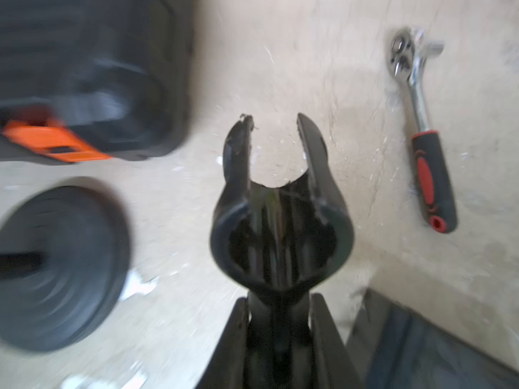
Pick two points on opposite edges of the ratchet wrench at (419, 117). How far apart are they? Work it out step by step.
True size ≈ 14.0 cm
Edge pixels: (413, 29), (428, 221)
Apparent size = √((428 − 413)² + (221 − 29)²) = 193 px
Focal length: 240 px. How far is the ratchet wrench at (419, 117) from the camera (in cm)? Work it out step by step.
Depth = focal length × true size ÷ apparent size = 240 × 14.0 ÷ 193 = 17.4 cm
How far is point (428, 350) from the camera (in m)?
0.12
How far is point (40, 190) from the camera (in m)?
0.21
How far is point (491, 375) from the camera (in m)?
0.11
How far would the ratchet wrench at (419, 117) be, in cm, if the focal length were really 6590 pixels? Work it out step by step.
Depth = focal length × true size ÷ apparent size = 6590 × 14.0 ÷ 193 = 478.0 cm
